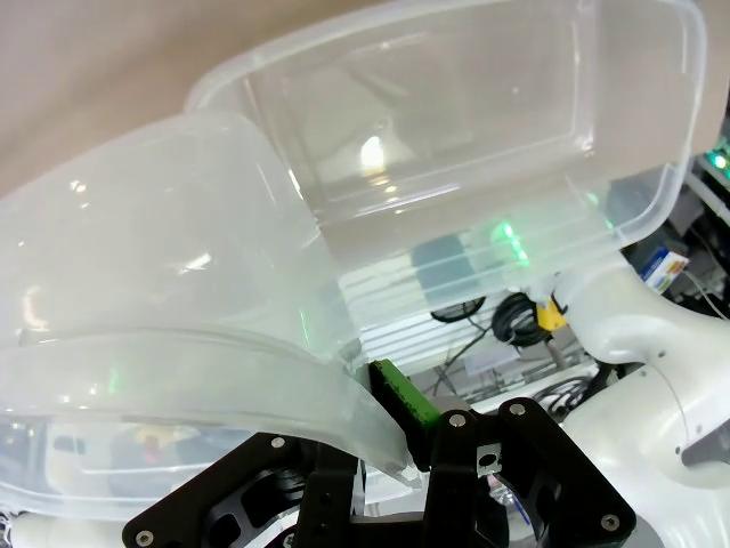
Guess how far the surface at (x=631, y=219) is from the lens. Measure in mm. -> 310 millimetres
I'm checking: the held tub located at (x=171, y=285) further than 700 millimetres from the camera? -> nope
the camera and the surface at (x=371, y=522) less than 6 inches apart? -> yep
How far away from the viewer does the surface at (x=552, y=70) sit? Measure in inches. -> 11.1 inches
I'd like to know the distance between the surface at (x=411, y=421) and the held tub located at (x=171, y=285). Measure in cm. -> 26.4 centimetres
